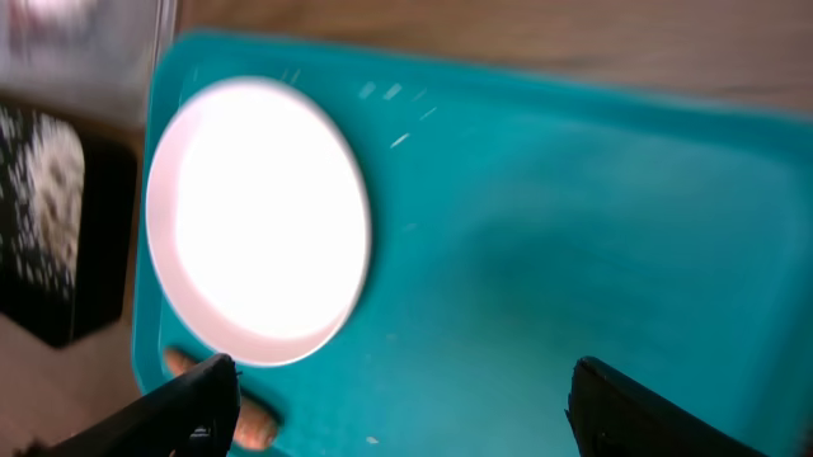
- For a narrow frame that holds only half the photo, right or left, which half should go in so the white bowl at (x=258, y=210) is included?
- Left.
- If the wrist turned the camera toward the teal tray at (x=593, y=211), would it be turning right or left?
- Right.
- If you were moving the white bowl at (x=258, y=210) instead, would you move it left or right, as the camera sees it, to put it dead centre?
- Right.
